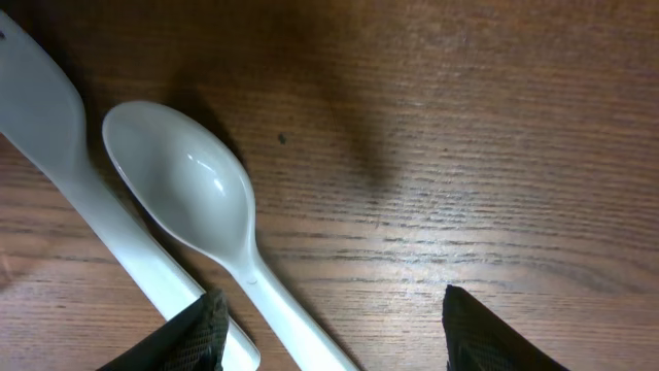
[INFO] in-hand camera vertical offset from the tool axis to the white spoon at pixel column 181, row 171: 33 millimeters up
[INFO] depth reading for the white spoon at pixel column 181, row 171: 99 millimeters
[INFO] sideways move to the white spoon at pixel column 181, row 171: 43 millimeters left
